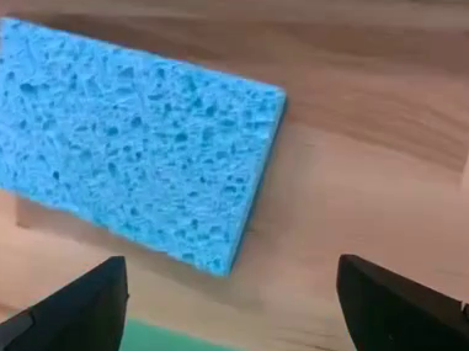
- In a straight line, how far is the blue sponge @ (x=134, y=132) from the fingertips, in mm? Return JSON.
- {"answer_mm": 60}
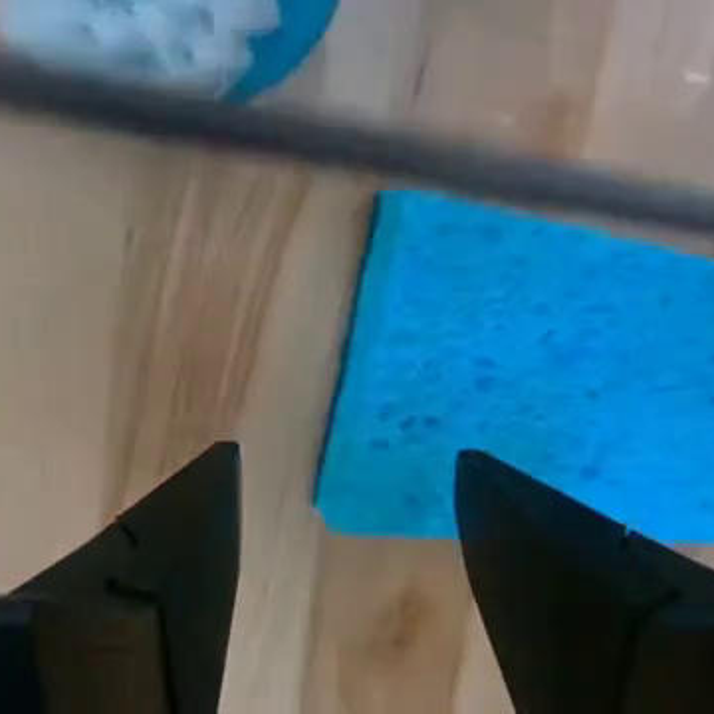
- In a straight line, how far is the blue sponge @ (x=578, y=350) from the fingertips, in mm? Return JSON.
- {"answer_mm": 57}
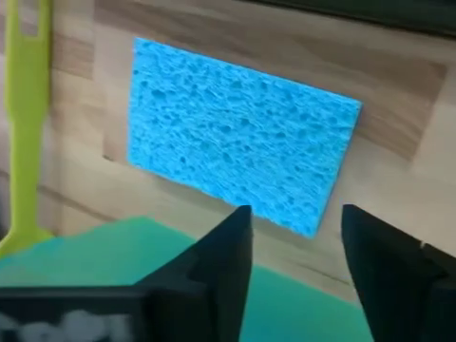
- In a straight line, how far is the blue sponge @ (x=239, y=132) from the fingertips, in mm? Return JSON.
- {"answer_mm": 50}
